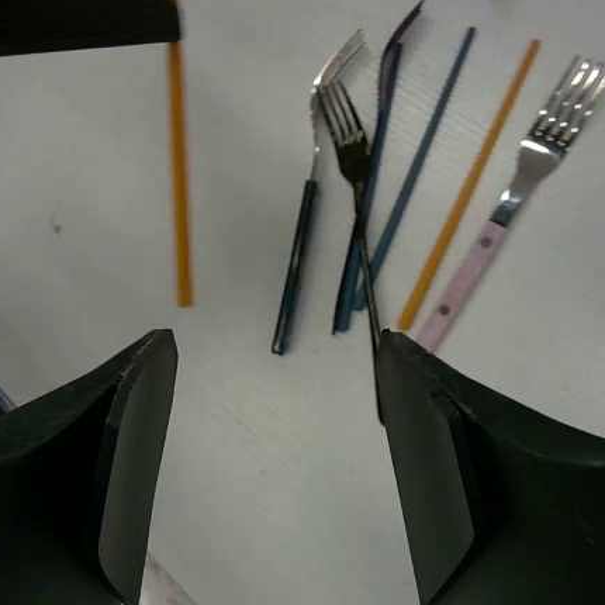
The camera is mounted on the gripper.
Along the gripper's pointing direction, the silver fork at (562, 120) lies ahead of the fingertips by 18.7 cm.
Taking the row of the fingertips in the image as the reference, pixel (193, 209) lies above it.
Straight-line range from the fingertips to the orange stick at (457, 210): 21.8 cm.
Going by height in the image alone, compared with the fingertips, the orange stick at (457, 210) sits higher.
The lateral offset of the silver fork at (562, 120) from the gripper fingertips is 16.3 cm to the right.
